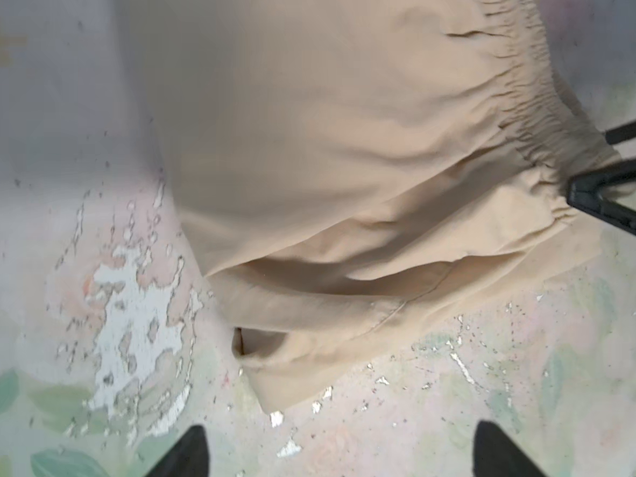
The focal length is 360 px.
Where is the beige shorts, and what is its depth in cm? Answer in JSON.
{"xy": [340, 102], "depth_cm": 18.5}
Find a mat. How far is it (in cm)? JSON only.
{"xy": [128, 291], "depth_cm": 21.3}
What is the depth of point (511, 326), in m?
0.30
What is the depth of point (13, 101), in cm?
19.2
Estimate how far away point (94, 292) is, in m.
0.21
